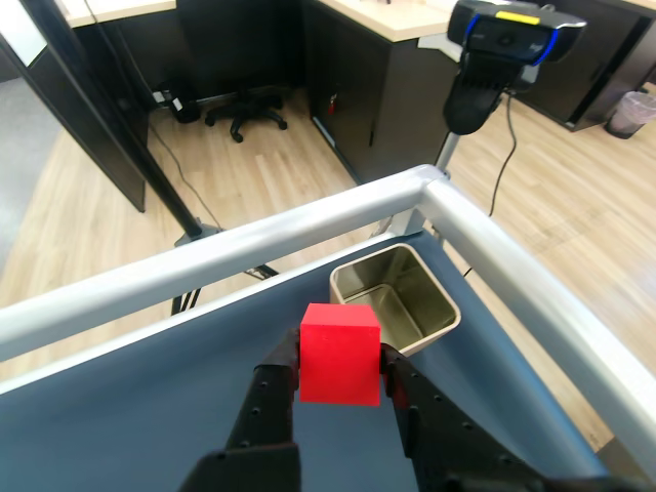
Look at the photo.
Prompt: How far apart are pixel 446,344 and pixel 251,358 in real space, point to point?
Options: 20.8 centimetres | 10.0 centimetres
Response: 20.8 centimetres

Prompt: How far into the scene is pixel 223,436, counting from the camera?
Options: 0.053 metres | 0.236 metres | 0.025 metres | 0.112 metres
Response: 0.236 metres

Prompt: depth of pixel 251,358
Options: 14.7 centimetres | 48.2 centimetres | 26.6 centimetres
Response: 26.6 centimetres

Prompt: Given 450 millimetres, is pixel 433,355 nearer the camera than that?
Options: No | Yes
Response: Yes

